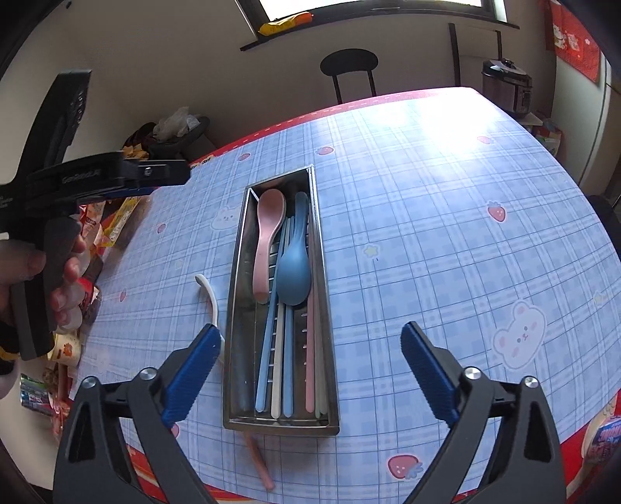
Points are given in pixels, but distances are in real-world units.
**Report the point-to-point distance between pixel (345, 260) and pixel (164, 234). A rough figure will do.**
36 cm.

**Say the depth of pixel (279, 302). A rough figure will do.**
24 cm.

**Need to know how much deeper pixel (403, 193) is than pixel (360, 442). A rough figure will do.**
12 cm.

